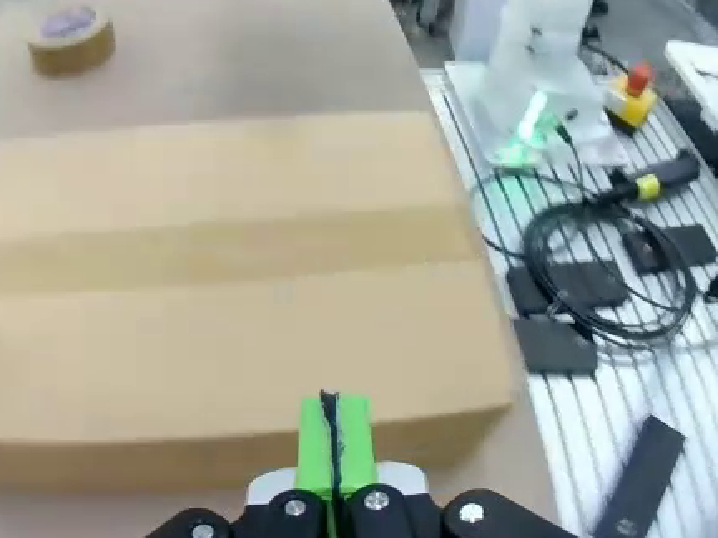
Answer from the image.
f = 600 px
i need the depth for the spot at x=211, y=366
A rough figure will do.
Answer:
322 mm
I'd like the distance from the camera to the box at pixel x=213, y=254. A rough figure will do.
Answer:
367 mm
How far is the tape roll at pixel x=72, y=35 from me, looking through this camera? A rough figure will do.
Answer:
623 mm
